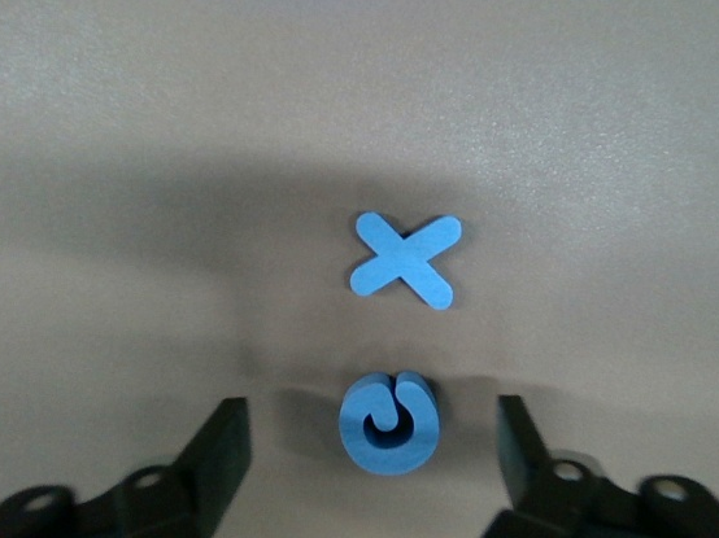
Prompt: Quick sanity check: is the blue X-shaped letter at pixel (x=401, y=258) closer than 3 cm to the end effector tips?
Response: No

